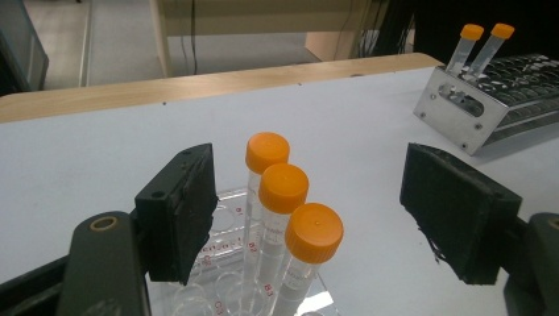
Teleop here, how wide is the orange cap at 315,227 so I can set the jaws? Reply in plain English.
The breadth of the orange cap at 315,227 is about 1.9 centimeters.
